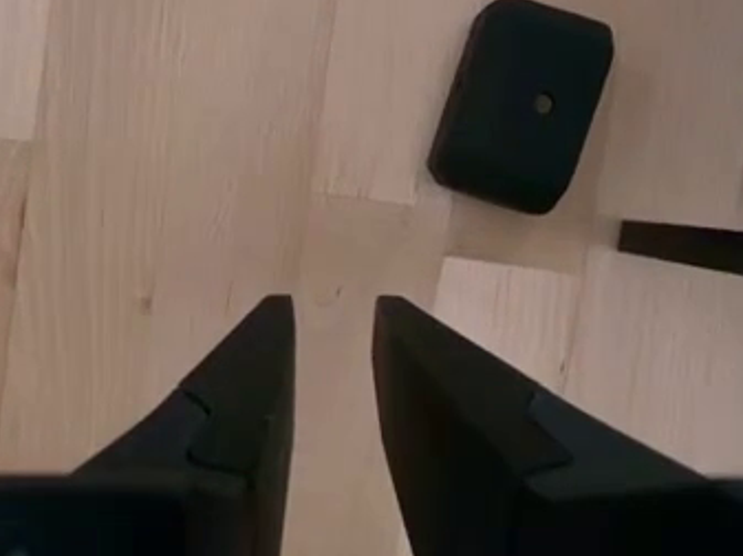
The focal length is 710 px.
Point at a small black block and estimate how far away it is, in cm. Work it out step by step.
Position in the image: (519, 102)
Endpoints: (489, 202), (554, 7)
Size in the image = √((554 - 489)² + (202 - 7)²) = 206 px
Physical size ≈ 6.3 cm
Distance from the camera = focal length × physical size / size in the image = 710 × 6.3 / 206 = 21.7 cm
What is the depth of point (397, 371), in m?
0.093
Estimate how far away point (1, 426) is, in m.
0.245
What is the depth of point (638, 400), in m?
0.241
